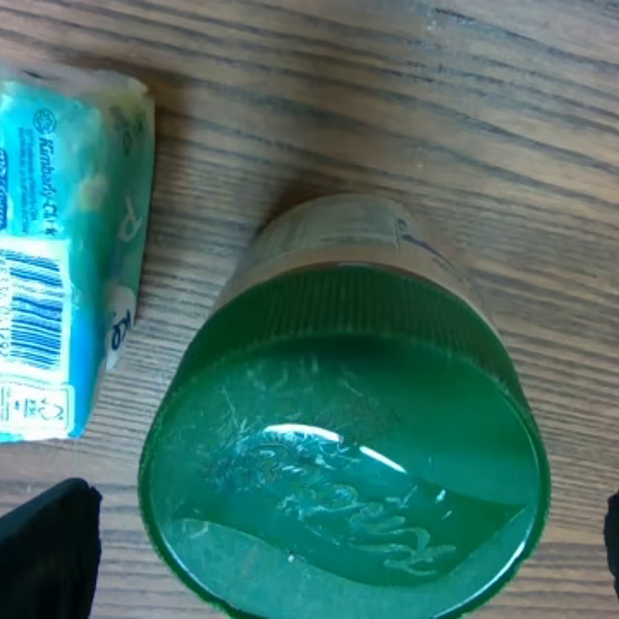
Viewed upside down, would the green lid look lower in the photo than the small teal packet at 50,122?
a: no b: yes
Answer: a
Horizontally speaking, is the small teal packet at 50,122 between the green lid and the left edge of the image?
a: yes b: no
Answer: a
Which side of the small teal packet at 50,122 do I nudge, left or right, so it ends up closer to the middle of the image?
a: left b: right
Answer: a
